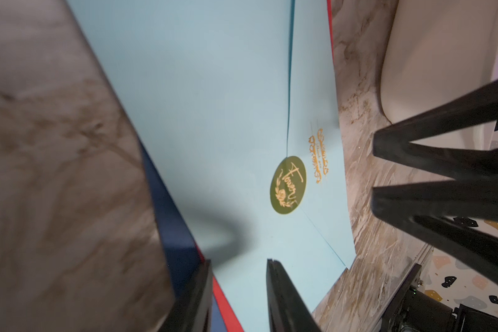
Suppose someone rolled the light blue envelope directly at the green seal. Would it head toward the left or right of the photo?
A. left
B. right
B. right
After a horizontal flip of the picture, which one should I tell a viewer is the rightmost, the green seal or the light blue envelope?
A. the green seal
B. the light blue envelope
B. the light blue envelope
Suppose someone stood far beyond both objects, looking straight back toward the camera. Which would be farther from them, the light blue envelope or the green seal?
A. the light blue envelope
B. the green seal
A. the light blue envelope
Looking from the bottom of the picture upward, is the light blue envelope seen later than the green seal?
A. yes
B. no
A. yes
